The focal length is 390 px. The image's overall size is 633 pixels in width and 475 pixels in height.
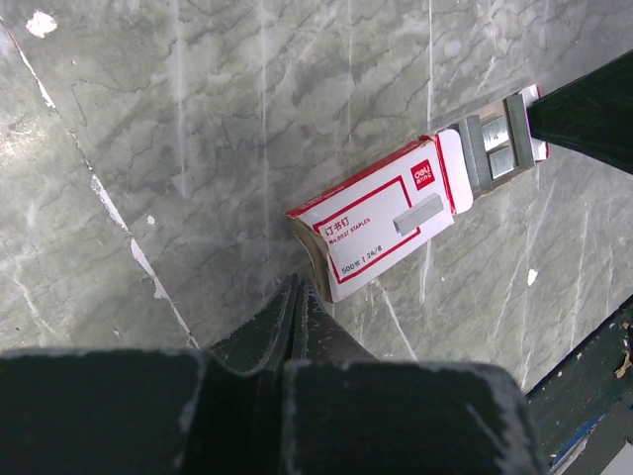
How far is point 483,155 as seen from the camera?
178 mm

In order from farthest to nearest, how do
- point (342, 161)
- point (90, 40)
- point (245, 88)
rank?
1. point (342, 161)
2. point (245, 88)
3. point (90, 40)

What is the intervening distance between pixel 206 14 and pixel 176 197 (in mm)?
60

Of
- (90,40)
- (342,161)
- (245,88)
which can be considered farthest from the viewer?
(342,161)

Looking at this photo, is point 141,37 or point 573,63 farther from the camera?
point 573,63

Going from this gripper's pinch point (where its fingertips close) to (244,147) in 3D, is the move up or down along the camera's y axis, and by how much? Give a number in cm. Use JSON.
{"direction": "up", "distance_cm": 5.0}

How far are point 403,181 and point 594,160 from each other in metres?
0.154

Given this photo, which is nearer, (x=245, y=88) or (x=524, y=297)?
(x=245, y=88)

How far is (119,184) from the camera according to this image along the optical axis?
12.1 cm

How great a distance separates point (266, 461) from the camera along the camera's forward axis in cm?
6.8

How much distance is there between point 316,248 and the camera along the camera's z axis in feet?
0.481

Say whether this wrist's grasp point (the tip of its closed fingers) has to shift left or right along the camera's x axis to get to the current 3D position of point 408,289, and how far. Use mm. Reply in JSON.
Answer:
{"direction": "right", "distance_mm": 50}

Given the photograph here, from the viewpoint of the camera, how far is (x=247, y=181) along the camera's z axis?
13.9cm

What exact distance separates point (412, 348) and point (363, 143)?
0.332ft

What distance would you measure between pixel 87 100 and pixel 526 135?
186 millimetres

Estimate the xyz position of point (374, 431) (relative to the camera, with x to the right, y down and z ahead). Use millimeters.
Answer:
(5, 15, 30)

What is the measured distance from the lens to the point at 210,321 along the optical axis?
14.1 cm

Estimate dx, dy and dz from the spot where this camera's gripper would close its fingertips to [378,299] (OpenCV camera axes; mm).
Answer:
(34, 9, 25)

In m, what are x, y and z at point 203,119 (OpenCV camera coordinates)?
(-0.037, -0.040, 0.129)

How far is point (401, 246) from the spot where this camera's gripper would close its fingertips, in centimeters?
4.5

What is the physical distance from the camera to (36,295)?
116 millimetres

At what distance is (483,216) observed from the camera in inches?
7.66

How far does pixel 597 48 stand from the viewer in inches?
8.38

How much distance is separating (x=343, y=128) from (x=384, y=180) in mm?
26

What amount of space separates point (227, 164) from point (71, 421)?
0.113 meters

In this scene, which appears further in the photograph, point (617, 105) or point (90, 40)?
point (617, 105)

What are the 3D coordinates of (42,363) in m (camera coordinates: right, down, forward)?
(-0.024, 0.011, 0.033)
